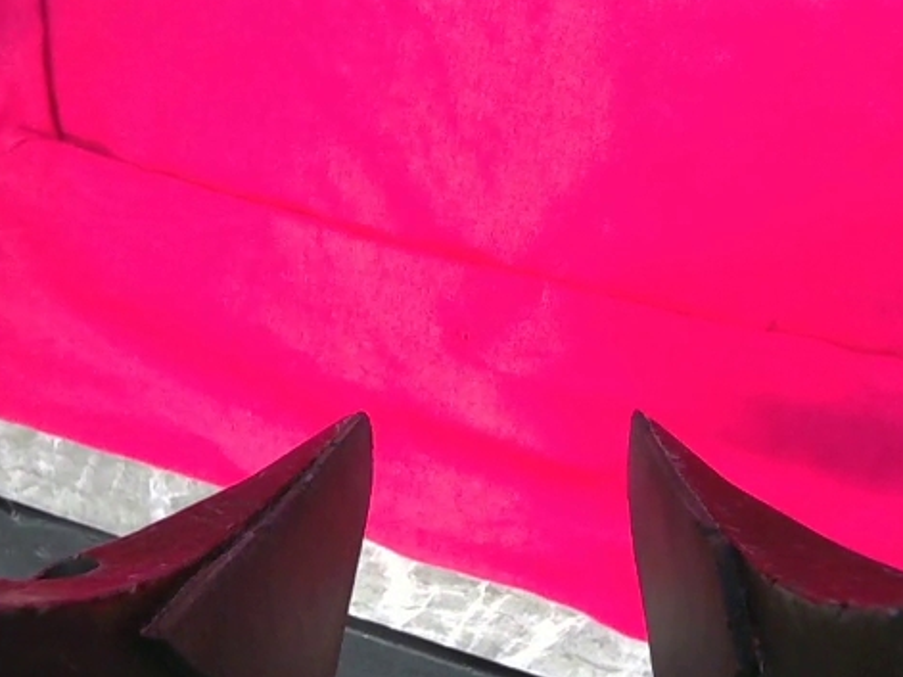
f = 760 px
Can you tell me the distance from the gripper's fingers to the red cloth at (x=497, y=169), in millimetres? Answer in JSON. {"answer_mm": 84}
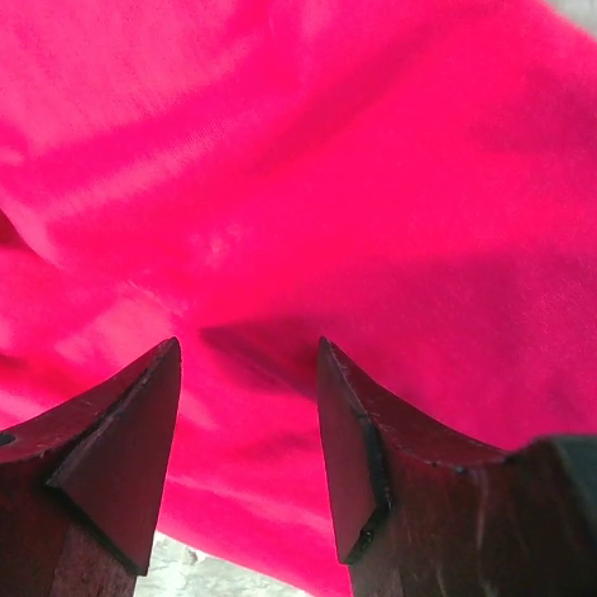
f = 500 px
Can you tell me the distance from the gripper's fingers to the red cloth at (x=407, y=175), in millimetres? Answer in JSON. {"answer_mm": 68}
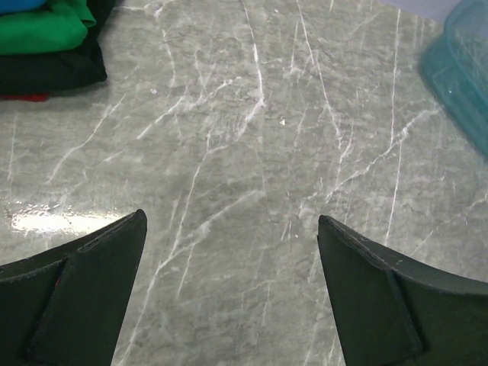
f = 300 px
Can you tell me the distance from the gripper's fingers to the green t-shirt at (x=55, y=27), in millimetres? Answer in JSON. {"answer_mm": 260}
